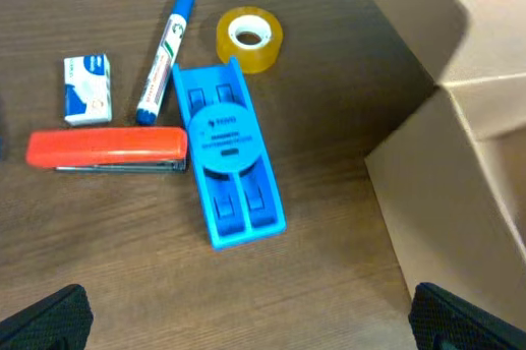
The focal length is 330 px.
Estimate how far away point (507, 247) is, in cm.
15.8
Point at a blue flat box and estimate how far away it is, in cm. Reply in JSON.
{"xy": [232, 153], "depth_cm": 23.1}
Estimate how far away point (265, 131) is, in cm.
26.9
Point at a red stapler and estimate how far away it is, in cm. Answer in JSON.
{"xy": [108, 150], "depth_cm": 21.1}
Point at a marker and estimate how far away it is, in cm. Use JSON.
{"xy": [162, 61], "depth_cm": 25.8}
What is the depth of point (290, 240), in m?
0.245
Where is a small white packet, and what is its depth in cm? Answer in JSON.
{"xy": [88, 89], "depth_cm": 24.2}
